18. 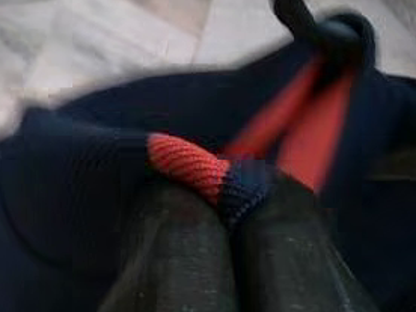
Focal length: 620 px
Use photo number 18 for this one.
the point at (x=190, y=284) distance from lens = 6.3 centimeters
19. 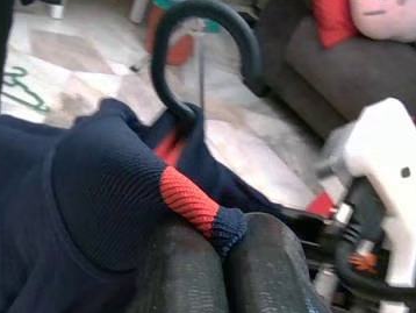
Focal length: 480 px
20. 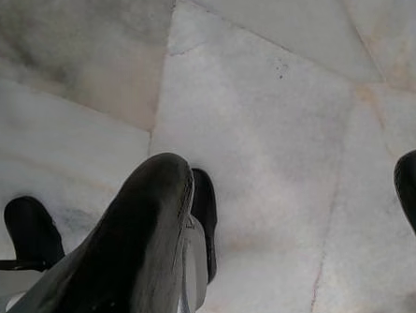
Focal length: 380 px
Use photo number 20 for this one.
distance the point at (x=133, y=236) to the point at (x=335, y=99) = 59.1 centimeters
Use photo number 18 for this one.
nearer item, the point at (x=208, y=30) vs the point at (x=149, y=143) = the point at (x=149, y=143)
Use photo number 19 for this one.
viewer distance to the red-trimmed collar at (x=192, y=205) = 8.1 centimeters
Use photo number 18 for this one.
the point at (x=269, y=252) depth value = 6.8 centimeters
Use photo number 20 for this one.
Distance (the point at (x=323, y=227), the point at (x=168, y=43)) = 39.4 centimeters
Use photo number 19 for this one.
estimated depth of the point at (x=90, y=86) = 146.0 centimeters
